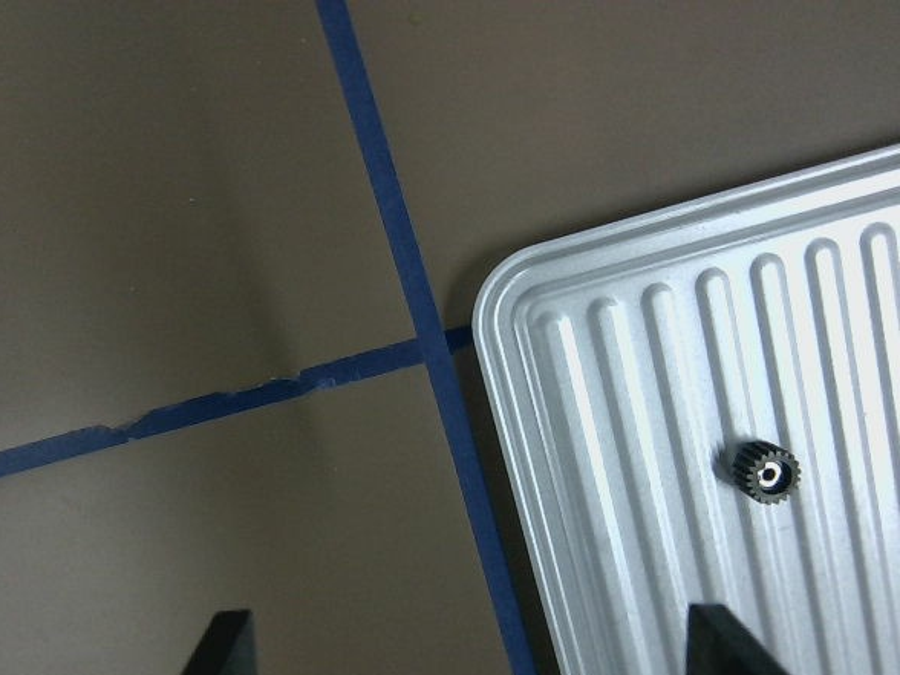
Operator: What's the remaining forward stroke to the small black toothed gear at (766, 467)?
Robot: 106 mm
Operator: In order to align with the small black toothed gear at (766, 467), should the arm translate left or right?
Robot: right
